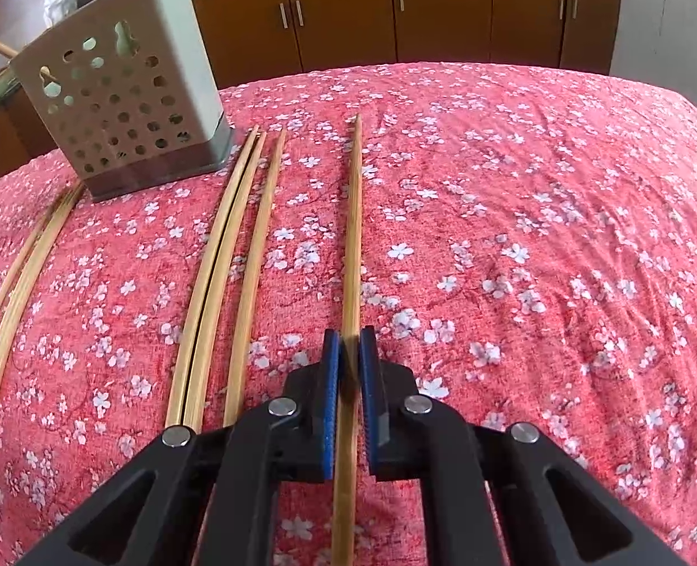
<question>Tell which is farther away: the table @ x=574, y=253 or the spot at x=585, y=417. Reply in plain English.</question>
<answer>The more distant is the table @ x=574, y=253.</answer>
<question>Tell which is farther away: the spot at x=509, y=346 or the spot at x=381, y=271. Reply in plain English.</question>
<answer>The more distant is the spot at x=381, y=271.</answer>
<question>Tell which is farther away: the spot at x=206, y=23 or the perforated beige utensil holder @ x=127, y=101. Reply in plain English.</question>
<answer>The more distant is the spot at x=206, y=23.</answer>
